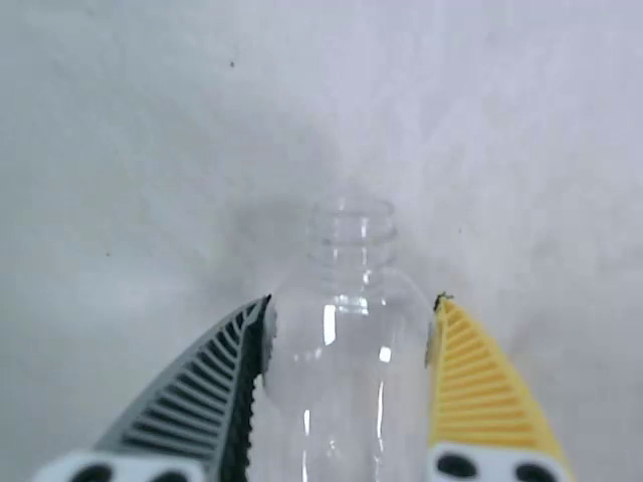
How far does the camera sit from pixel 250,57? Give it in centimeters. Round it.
Pixel 250,57 sits about 11 cm away.
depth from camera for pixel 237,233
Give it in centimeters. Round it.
It's roughly 13 cm from the lens.
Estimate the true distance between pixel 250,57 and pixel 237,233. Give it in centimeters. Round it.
Just about 5 cm.
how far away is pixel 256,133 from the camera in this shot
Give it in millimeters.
119 mm or so.
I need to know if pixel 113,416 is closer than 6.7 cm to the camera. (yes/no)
No
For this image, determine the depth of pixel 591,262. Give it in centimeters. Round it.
Looks like 12 cm.
